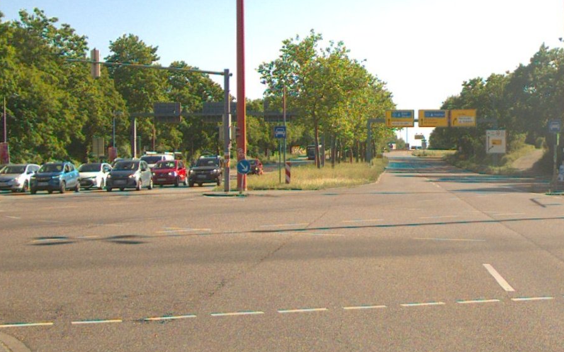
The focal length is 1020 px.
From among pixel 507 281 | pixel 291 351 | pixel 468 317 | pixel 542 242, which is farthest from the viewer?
pixel 542 242

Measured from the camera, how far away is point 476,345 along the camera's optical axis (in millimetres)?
8611

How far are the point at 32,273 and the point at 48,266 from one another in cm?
90

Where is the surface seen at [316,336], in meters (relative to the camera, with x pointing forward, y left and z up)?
(9.12, -0.31, -1.37)

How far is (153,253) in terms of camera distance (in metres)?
17.0

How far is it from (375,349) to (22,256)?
941 cm

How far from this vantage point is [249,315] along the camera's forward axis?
412 inches

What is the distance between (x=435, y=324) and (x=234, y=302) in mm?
2567

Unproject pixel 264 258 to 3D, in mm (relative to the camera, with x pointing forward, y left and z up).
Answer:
(16139, 268, -1241)

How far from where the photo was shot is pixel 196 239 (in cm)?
1987

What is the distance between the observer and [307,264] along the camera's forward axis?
1508 centimetres

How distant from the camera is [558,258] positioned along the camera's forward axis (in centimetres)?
1581

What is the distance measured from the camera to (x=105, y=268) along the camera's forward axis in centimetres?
1481

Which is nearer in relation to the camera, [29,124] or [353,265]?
[353,265]

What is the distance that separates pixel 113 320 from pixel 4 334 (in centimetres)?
111

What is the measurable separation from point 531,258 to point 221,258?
16.1 feet

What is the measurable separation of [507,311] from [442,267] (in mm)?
4035

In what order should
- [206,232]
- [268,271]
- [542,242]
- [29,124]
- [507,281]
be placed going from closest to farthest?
[507,281], [268,271], [542,242], [206,232], [29,124]

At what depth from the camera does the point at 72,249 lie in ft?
58.7

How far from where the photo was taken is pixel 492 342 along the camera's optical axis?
870cm

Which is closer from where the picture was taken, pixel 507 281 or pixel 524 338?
pixel 524 338

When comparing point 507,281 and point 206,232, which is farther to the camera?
point 206,232

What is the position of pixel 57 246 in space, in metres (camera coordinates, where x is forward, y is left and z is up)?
(18.48, 3.92, -1.17)
